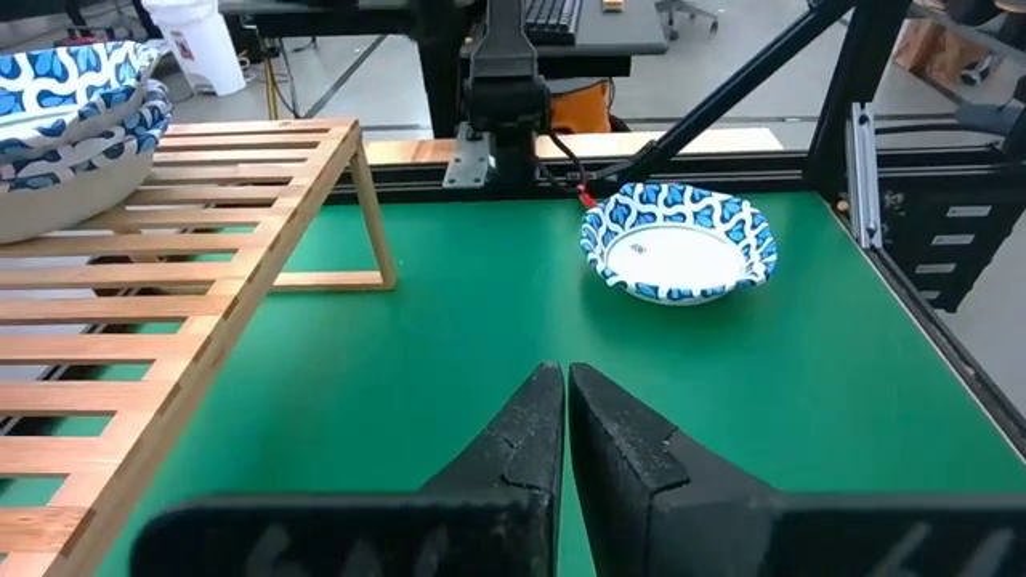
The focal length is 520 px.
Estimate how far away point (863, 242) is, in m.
0.556
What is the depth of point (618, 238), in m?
0.561
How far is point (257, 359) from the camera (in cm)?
46.8
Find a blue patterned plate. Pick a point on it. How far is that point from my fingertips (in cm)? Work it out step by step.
Where the fingertips would meet: at (565, 386), depth ≈ 11.0 cm
Blue patterned plate: at (678, 242), depth ≈ 55.2 cm
Forward = object depth - fingertip depth = 55.2 - 11.0 = 44.2 cm
Right of the fingertips ≈ 16.2 cm
Down from the fingertips ≈ -7.6 cm
Total distance = √(forward² + right² + down²) = √(44.2² + 16.2² + (-7.6)²) = 47.7 cm
